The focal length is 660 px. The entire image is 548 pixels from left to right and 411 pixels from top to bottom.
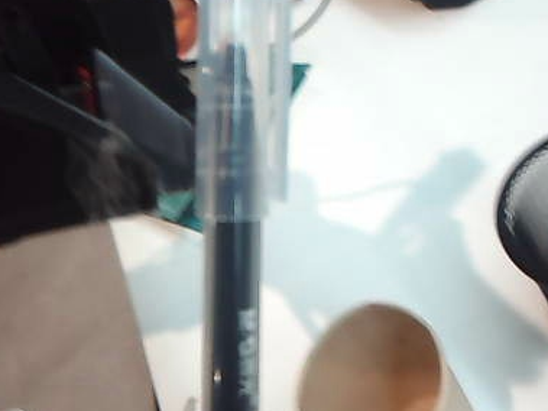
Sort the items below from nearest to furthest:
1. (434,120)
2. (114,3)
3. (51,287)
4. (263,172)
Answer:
(263,172) < (114,3) < (434,120) < (51,287)

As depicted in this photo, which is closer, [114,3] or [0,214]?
[0,214]

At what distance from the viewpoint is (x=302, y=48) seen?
638 millimetres

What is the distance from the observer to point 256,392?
3.58 inches

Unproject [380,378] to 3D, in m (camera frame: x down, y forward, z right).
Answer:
(0.091, 0.348, 0.056)

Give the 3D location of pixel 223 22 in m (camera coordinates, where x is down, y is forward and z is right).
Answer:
(-0.024, 0.084, -0.007)

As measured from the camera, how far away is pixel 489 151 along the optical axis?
45.0 cm

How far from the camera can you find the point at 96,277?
1.885 m

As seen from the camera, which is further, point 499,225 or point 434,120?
point 434,120

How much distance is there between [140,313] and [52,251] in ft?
5.400

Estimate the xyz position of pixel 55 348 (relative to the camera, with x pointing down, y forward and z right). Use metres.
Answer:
(0.382, 1.800, -0.585)

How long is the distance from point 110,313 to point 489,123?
1.467 metres

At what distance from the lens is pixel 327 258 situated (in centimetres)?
47.3

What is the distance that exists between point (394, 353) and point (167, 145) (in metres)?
0.219

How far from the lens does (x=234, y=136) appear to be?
0.279 ft

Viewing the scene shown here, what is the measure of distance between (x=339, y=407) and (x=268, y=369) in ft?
0.403

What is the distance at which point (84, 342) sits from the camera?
1.753 m

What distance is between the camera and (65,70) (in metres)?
0.207

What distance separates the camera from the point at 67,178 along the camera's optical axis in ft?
0.494

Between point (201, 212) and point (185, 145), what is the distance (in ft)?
0.224

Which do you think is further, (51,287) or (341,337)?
(51,287)

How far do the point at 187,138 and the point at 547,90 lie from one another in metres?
0.371

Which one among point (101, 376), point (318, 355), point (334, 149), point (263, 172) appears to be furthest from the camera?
point (101, 376)
